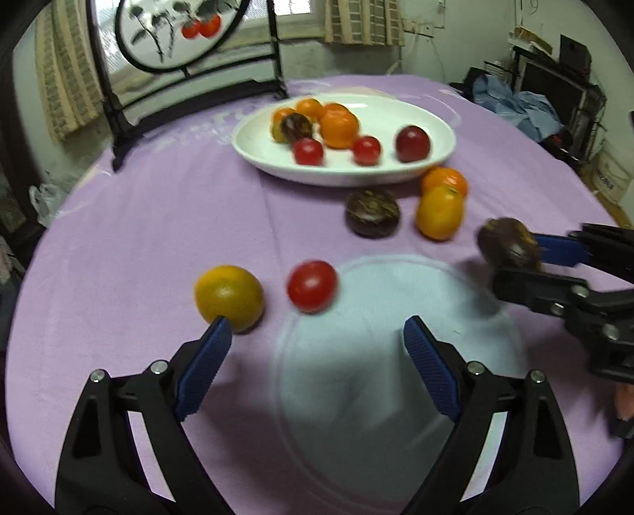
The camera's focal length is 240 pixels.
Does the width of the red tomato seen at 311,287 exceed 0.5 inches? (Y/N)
Y
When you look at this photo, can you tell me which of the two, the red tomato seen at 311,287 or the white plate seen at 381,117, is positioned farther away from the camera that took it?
the white plate
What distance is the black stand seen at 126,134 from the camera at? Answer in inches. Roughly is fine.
13 inches
